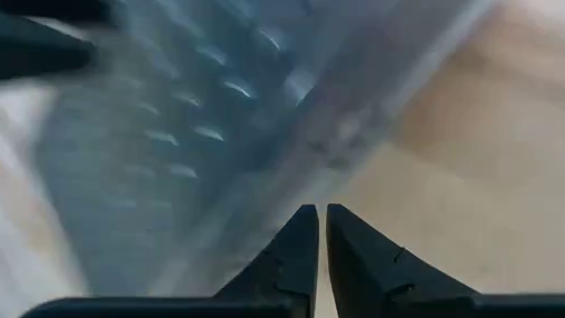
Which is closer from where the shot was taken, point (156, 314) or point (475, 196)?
point (156, 314)

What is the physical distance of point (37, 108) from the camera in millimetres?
329

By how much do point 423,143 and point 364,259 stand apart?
0.086 m

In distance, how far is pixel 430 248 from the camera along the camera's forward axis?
13.8 centimetres

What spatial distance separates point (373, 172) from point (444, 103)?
0.130ft

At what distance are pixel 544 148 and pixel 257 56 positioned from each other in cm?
13.4

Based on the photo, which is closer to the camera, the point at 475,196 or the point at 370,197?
the point at 475,196

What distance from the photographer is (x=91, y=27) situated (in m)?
0.172

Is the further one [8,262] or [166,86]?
[8,262]

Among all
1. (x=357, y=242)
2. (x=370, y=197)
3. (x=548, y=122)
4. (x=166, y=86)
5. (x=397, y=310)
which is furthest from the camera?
(x=166, y=86)

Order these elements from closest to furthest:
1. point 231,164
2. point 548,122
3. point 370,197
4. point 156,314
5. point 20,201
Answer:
point 156,314 → point 548,122 → point 370,197 → point 231,164 → point 20,201

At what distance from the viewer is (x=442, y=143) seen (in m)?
0.138

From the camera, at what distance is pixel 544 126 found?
0.119 metres

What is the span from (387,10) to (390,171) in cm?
6.8

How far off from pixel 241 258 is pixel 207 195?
4.2cm

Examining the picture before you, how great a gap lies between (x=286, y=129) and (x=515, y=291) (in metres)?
0.115

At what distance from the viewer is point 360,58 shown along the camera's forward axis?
0.158 m

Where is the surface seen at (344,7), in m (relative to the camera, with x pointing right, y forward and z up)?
(0.028, 0.163, 0.069)

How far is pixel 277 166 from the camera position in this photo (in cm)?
18.1

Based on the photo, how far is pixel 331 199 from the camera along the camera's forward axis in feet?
0.538

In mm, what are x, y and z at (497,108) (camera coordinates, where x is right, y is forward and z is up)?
(78, 127, 18)

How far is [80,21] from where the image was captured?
16.6 centimetres

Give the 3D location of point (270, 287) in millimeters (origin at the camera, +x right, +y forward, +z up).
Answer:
(-2, 60, -21)
